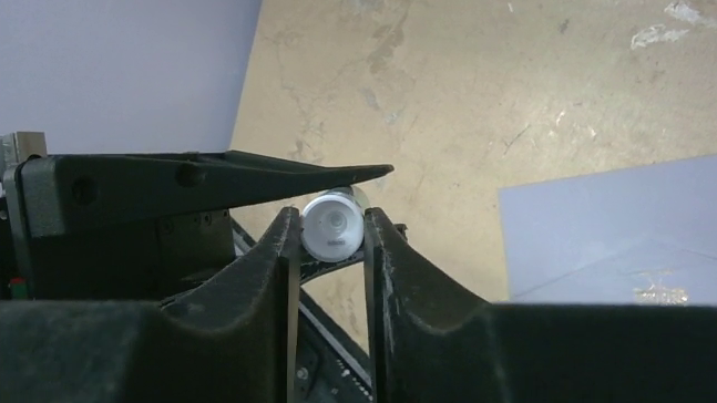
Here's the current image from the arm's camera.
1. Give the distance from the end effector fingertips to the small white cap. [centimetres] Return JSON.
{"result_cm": 0.9}
